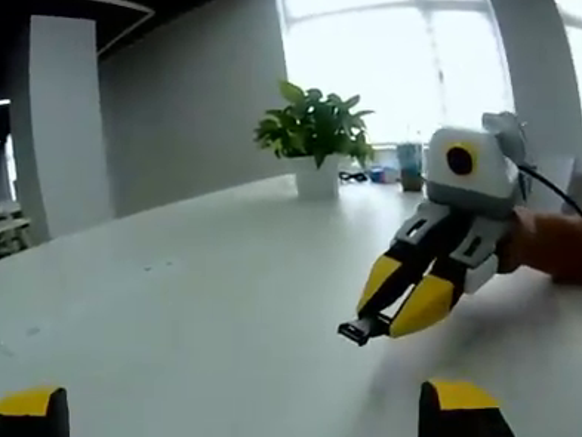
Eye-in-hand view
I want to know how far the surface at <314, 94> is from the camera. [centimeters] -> 96.5 cm
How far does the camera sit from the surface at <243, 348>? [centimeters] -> 24.1 cm
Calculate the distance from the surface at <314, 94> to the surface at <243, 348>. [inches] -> 35.2 in
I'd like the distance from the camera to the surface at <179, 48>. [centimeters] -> 257.7 cm
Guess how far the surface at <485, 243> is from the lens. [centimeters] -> 19.7 cm
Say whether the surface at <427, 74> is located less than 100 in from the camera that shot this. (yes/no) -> yes
